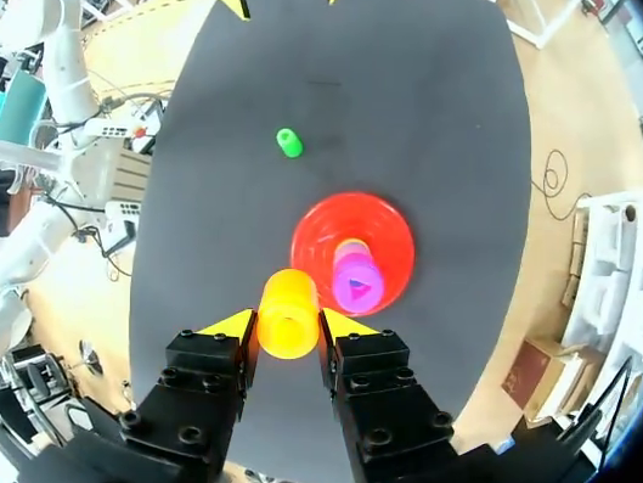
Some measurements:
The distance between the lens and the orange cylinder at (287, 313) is 117 millimeters.
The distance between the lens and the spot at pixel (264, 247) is 378 millimeters.
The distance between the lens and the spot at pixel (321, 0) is 339 millimeters.
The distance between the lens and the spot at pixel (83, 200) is 402 millimeters.
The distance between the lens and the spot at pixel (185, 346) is 85 millimeters.
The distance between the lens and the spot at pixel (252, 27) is 361 millimeters.
